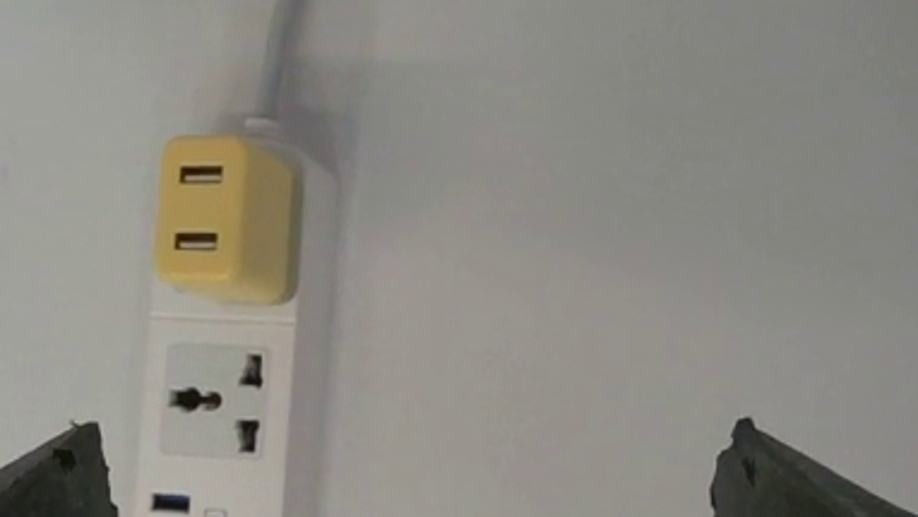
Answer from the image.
In order to be centred horizontally, the white power strip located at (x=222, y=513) would have to be shifted to the right.
Looking at the image, the yellow plug is positioned relative to the white power strip in this vertical direction: up.
Centring the yellow plug horizontally in the photo means moving it to the right.
